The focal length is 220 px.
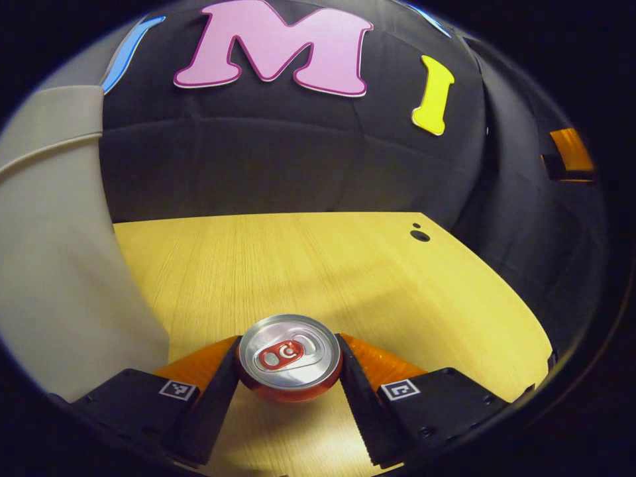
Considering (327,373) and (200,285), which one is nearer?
(327,373)

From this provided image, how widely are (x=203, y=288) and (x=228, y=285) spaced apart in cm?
4.1

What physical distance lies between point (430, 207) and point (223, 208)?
64.1 cm

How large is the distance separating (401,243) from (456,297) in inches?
7.81

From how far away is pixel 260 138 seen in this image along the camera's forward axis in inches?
13.84

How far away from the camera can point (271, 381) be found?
90 millimetres

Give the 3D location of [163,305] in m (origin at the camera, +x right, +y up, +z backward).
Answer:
(-0.218, -0.110, -0.229)

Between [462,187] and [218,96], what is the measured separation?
78.8 cm

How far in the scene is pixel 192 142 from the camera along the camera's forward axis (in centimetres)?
30.5

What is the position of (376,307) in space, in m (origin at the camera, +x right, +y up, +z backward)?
(0.094, -0.120, -0.305)

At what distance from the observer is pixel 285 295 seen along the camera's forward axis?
0.301 metres

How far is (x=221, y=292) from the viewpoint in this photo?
28.2 centimetres

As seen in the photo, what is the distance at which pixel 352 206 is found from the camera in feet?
1.837

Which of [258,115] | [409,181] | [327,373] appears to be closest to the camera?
[327,373]

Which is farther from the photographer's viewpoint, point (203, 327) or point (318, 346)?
point (203, 327)

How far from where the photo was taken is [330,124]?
0.372 m

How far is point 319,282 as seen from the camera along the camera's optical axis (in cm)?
33.7
